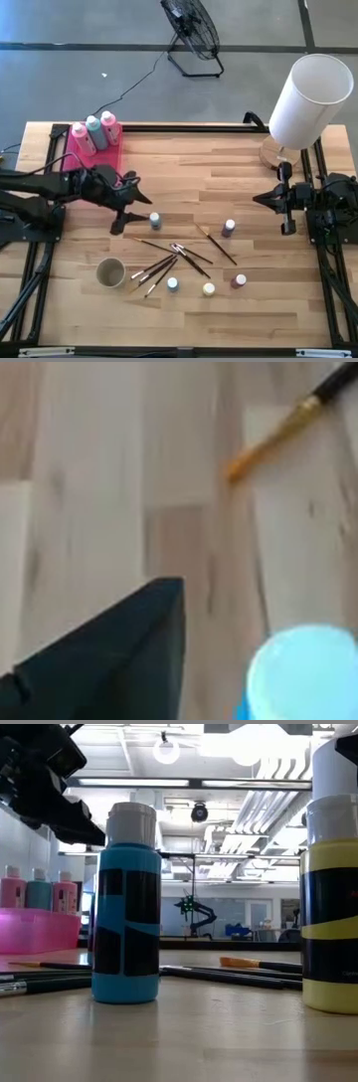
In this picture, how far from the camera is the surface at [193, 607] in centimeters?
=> About 27.2 cm
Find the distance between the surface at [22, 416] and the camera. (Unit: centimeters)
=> About 33.3 cm
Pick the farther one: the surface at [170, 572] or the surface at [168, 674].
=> The surface at [170, 572]
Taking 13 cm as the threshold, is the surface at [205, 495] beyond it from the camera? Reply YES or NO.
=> YES
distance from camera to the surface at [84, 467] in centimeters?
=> About 31.4 cm
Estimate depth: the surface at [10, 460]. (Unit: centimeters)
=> About 32.0 cm
